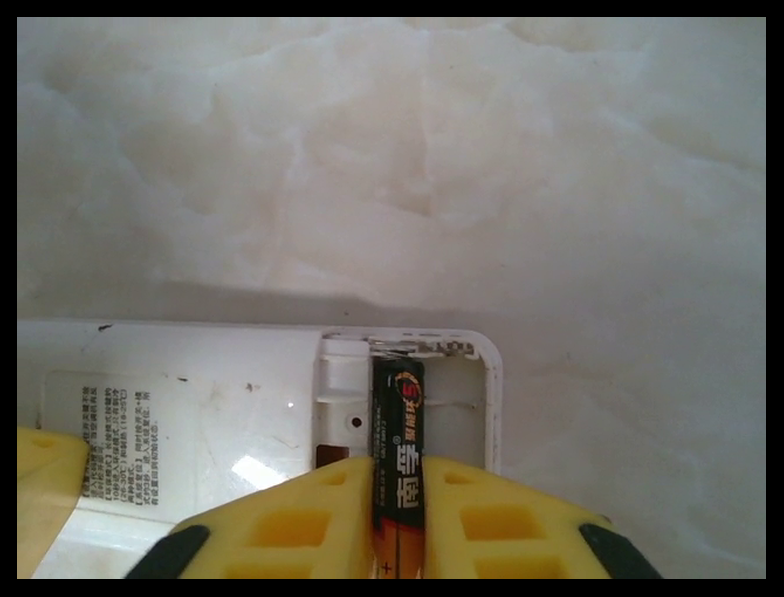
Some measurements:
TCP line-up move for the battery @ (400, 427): Right 0.1cm / up 1.2cm.
